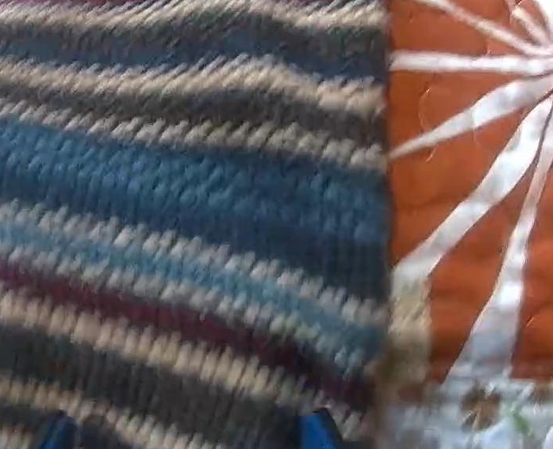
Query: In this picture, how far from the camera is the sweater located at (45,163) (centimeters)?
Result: 12.0 cm
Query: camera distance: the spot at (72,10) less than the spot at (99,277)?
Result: no
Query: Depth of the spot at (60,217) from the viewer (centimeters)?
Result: 11.6 cm
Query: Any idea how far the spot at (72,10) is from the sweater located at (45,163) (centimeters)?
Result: 5.5 cm
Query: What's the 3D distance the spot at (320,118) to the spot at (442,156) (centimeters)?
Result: 3.6 cm
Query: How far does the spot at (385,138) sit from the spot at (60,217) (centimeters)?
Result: 9.0 cm
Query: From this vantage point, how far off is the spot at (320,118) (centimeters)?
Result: 12.9 cm
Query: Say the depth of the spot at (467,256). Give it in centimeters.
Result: 12.9 cm
